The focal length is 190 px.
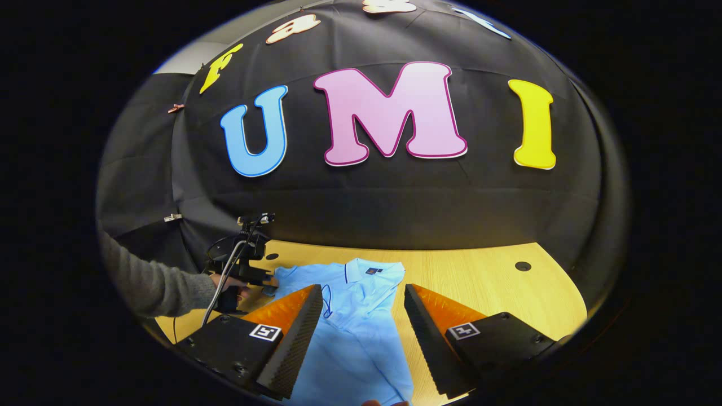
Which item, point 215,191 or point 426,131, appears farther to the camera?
point 215,191

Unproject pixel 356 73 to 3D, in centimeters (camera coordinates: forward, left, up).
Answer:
(34.2, 1.2, 39.0)

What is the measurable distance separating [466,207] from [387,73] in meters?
0.446

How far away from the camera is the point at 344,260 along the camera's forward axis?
0.558 meters

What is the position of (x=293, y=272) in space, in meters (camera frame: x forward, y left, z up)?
(0.483, 0.204, -0.217)

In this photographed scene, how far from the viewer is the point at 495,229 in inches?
17.18

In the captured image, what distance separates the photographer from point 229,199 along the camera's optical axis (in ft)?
2.117

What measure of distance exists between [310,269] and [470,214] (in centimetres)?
49.8

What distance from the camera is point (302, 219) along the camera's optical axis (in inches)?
23.66

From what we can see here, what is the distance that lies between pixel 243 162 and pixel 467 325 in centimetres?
71.7

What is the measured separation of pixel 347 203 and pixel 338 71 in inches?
17.08

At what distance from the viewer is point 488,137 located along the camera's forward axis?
333mm

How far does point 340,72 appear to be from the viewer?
0.347 metres

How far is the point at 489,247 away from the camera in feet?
1.560

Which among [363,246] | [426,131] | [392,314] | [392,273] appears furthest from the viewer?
[363,246]

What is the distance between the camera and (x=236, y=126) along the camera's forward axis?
1.550 feet

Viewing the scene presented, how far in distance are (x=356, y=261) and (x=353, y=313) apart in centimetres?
21.3

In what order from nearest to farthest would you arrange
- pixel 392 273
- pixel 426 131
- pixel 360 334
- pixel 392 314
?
pixel 360 334 < pixel 392 314 < pixel 426 131 < pixel 392 273

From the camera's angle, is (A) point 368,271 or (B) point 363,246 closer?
(A) point 368,271

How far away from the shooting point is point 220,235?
65.7 centimetres

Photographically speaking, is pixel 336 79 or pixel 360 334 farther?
pixel 336 79

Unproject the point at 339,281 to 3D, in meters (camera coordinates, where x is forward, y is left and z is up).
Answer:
(0.449, 0.058, -0.222)

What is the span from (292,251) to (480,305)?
24.84 inches
